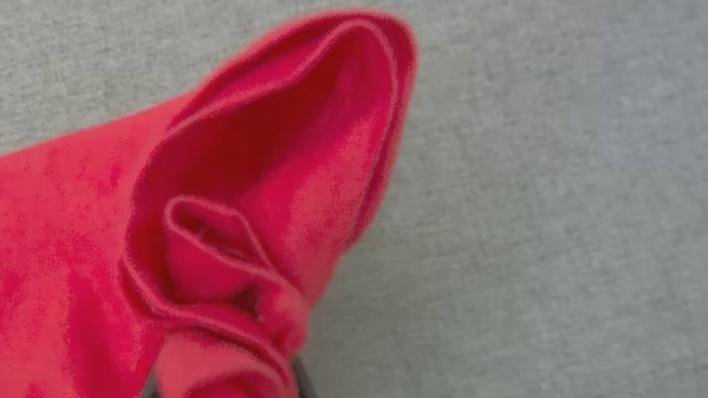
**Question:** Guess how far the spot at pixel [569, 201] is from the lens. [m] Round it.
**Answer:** About 0.15 m.

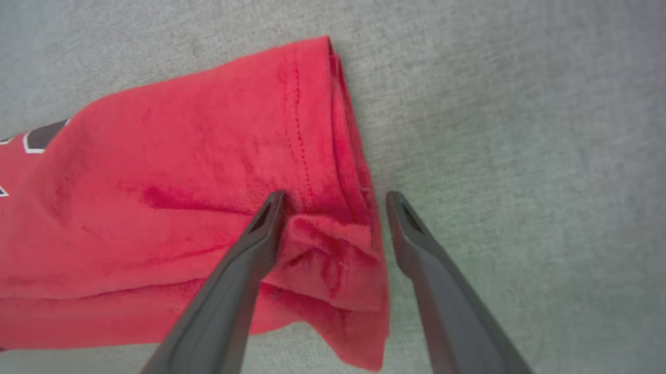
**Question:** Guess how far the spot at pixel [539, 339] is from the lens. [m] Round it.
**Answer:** About 0.10 m.

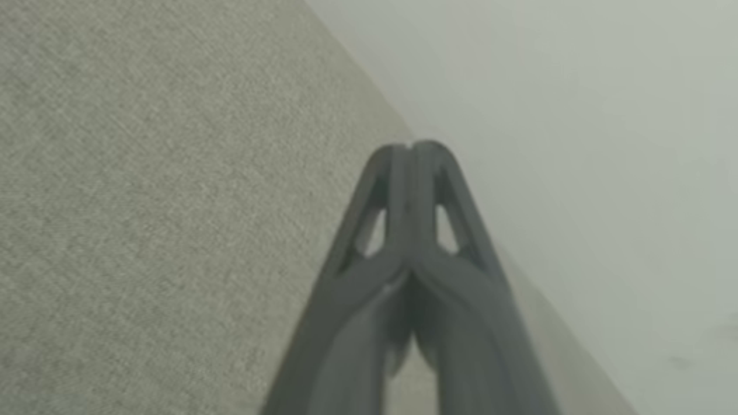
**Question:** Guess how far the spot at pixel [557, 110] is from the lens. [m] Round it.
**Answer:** About 0.65 m.

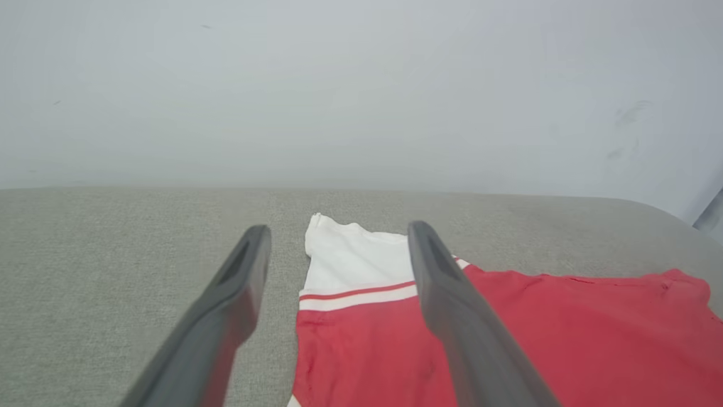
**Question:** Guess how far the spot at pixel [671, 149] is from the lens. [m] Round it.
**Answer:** About 0.81 m.

